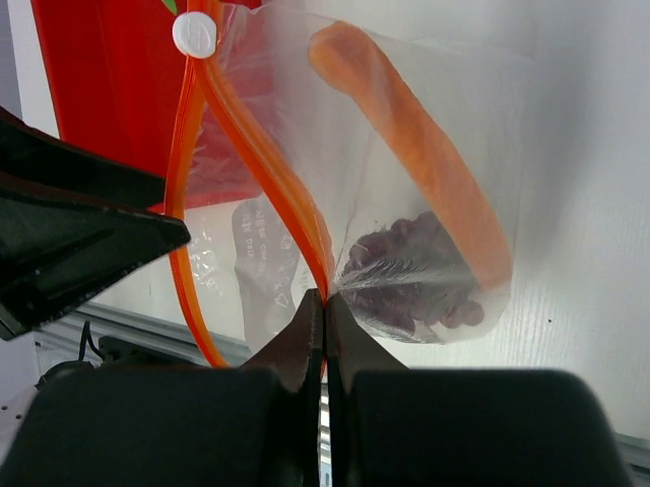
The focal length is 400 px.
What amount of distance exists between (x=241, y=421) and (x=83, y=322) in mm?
753

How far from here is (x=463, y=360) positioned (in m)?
0.383

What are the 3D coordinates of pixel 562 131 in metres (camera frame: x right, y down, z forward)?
(0.186, -0.093, 0.315)

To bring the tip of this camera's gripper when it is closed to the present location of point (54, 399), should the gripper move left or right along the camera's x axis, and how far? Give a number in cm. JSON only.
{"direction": "left", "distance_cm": 2.1}

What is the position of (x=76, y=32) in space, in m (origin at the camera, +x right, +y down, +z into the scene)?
(-0.320, -0.272, 0.498)

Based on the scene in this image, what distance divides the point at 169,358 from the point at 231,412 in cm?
60.5

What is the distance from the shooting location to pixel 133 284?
0.591 meters

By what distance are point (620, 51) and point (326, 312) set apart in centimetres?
32.0

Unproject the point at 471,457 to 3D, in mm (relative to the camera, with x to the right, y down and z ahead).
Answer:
(11, 16, 30)

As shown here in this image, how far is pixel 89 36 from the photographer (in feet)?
1.679

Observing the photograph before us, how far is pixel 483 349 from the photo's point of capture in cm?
37.2

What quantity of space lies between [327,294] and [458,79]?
28.6cm

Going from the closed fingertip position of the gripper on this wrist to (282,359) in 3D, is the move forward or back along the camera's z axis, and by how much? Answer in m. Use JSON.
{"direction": "back", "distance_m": 0.065}

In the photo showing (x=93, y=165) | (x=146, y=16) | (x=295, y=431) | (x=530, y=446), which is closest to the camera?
(x=530, y=446)

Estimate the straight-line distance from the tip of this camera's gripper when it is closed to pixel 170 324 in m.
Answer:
0.485

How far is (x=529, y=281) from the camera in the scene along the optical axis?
0.344 m

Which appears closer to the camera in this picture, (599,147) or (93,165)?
(93,165)

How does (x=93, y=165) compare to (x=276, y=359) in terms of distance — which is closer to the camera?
(x=276, y=359)

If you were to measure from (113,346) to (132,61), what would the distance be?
42.1 cm

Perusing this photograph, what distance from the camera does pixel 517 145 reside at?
0.331m

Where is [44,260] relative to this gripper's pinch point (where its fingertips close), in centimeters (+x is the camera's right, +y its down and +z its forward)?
(-12.5, -1.4, 2.6)

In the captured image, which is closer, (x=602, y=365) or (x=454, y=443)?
(x=454, y=443)

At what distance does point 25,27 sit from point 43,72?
7.3cm

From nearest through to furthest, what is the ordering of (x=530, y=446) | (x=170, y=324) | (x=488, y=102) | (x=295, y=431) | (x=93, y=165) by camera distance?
(x=530, y=446) < (x=295, y=431) < (x=93, y=165) < (x=488, y=102) < (x=170, y=324)

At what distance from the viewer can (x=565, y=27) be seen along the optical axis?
0.993ft

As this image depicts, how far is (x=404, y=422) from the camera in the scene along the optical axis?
32mm

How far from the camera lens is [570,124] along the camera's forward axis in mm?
311
